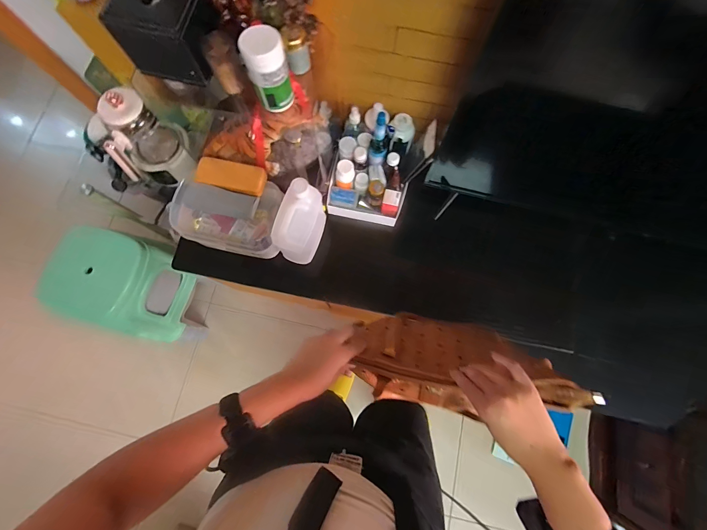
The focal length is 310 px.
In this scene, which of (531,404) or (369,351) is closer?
(531,404)

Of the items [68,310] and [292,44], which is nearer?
[292,44]

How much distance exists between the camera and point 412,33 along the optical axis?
2.136 feet

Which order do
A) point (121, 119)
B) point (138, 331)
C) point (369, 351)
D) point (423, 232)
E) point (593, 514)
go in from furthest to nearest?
1. point (423, 232)
2. point (138, 331)
3. point (121, 119)
4. point (369, 351)
5. point (593, 514)

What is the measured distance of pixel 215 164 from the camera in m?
0.71

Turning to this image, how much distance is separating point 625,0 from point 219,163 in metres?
1.87

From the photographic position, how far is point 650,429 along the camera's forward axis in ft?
3.42

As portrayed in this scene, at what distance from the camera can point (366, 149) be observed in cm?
81.9

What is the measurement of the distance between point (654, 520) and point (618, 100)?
171.0 cm

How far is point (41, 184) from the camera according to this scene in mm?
1325

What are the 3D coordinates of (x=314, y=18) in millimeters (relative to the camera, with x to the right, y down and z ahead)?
(-73, -461, 577)

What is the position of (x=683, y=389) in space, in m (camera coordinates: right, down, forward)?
(1.218, 0.461, 1.142)

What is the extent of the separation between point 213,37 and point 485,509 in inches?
62.15

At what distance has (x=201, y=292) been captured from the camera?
4.276ft

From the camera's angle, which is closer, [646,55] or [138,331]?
[138,331]

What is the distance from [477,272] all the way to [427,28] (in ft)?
2.73

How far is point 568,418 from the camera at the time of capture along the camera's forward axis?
3.976 ft

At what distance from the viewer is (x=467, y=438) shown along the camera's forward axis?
4.069ft

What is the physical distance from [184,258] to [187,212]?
5.70 inches

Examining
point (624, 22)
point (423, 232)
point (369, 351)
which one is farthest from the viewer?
point (624, 22)

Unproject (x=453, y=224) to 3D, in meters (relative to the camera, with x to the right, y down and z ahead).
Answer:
(0.390, -0.156, 1.205)

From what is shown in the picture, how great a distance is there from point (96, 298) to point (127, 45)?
66.0 cm

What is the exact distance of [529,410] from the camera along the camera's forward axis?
0.37 m
